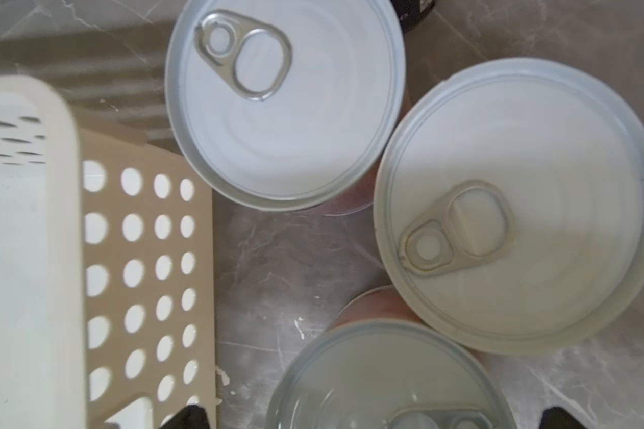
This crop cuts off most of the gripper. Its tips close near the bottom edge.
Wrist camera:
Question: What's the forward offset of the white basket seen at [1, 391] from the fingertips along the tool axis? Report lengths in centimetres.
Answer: around 7.3 centimeters

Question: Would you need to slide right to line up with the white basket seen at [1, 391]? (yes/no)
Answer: no

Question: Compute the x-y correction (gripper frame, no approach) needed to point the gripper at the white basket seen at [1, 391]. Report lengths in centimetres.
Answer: left 21.0 centimeters and down 7.7 centimeters

